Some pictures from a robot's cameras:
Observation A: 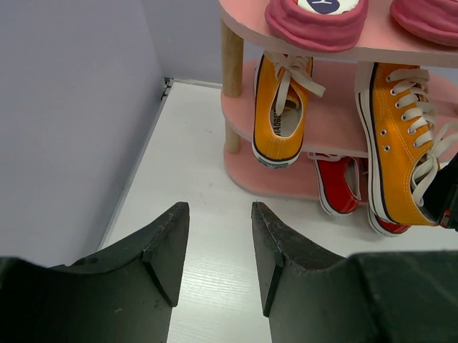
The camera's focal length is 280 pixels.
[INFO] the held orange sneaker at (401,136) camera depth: 13 inches
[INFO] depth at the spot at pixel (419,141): 12 inches
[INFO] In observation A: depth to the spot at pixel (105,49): 19 inches
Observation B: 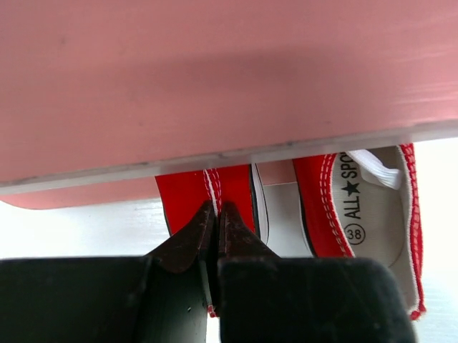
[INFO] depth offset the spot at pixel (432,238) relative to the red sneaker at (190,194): 2 inches
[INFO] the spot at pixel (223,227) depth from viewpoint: 4 inches
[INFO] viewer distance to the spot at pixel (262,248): 3 inches
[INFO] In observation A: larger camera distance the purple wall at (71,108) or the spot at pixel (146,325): The purple wall at (71,108)
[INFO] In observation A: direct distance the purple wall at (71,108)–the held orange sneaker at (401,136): 18 inches
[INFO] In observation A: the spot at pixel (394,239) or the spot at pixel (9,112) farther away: The spot at pixel (394,239)
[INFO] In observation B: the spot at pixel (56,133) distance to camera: 4 inches
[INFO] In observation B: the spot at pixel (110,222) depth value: 10 inches
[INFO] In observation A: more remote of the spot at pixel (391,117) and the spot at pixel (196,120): The spot at pixel (196,120)
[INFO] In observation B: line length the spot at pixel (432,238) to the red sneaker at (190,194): 7 inches
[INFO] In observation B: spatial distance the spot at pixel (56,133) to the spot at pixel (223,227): 3 inches
